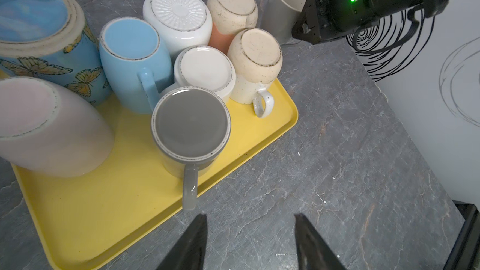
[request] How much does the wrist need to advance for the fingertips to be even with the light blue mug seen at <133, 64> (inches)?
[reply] 5.4
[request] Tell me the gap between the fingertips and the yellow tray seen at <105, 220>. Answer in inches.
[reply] 8.8
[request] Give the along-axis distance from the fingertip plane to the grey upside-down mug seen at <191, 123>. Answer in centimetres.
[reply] 9.9
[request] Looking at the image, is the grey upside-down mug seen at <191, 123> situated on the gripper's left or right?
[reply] left
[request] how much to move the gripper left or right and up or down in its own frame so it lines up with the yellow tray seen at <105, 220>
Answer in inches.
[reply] 6.8 left; 4.4 down
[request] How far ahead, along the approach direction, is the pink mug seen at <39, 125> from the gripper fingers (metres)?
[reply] 0.070
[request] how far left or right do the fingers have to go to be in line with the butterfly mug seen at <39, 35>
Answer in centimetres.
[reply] 18.5 left
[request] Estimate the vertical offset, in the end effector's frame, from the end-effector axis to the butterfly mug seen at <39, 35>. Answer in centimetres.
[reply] 7.6 up
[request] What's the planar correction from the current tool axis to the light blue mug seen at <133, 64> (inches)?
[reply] 4.8 left; 1.9 up
